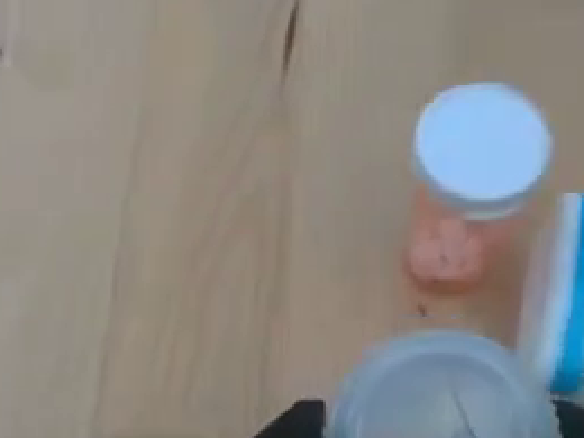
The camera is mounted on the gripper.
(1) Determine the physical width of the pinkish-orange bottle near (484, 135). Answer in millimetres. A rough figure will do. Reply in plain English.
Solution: 21 millimetres or so.
